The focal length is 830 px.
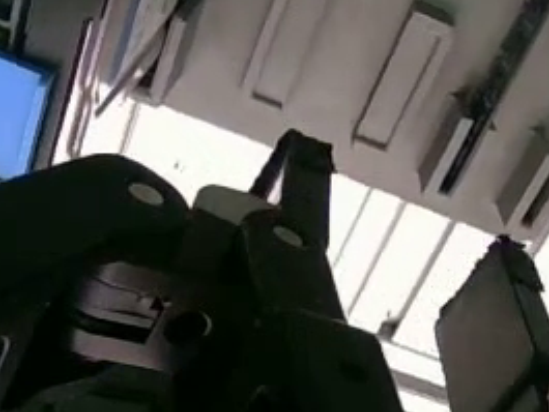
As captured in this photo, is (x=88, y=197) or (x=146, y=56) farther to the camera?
(x=146, y=56)

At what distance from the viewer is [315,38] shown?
314 mm

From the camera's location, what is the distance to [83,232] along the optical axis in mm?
96

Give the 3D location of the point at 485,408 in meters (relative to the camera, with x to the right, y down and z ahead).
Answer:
(0.034, 0.032, 0.127)

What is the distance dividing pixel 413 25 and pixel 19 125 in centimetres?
16.9

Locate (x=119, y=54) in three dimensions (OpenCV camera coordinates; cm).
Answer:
(-3.7, -3.6, 20.9)

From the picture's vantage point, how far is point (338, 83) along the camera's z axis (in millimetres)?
321

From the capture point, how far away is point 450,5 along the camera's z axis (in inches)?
12.02

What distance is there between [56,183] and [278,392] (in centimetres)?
3.8

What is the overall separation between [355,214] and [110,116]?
0.109m

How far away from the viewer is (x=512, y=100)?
31.8cm

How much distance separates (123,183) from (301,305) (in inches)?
1.12

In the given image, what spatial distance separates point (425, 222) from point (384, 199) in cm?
2.1

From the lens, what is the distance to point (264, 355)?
9.4cm

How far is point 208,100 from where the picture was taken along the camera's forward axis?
1.087 feet

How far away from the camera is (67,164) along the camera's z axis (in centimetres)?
10.7

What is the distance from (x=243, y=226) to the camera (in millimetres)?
113

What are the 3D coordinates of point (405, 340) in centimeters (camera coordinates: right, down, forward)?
(6.2, 6.4, 38.3)
